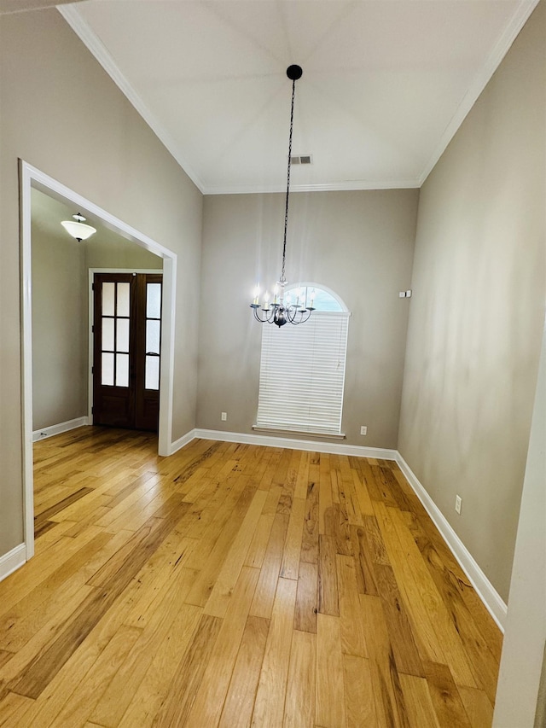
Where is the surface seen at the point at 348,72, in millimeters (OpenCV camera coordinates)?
(566, -2182, 2205)

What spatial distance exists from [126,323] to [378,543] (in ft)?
13.8

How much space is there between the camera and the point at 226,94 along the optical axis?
2.44 m

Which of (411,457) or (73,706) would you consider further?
(411,457)

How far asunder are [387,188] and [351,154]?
765 mm

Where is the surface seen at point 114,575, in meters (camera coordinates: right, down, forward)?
(-0.95, 1.28, 1.77)

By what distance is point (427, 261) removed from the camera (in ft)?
10.3

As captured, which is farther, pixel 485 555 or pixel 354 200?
pixel 354 200

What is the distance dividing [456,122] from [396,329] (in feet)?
6.69

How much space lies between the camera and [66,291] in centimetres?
425

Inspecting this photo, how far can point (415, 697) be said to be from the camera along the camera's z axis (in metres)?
1.23

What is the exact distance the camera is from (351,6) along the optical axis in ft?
5.74

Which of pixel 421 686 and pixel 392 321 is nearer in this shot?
pixel 421 686

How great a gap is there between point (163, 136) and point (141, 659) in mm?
3994

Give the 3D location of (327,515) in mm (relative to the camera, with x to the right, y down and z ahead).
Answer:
(467, 1308, 2533)

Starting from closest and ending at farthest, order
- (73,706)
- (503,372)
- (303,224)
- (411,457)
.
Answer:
(73,706) → (503,372) → (411,457) → (303,224)

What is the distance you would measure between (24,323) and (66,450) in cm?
252

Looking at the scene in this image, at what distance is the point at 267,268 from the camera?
3918 mm

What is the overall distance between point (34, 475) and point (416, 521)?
3653 mm

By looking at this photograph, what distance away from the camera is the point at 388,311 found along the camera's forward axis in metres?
3.74

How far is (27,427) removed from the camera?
180 centimetres

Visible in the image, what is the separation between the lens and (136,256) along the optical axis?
14.1ft

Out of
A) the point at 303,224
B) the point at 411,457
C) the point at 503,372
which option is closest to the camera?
the point at 503,372
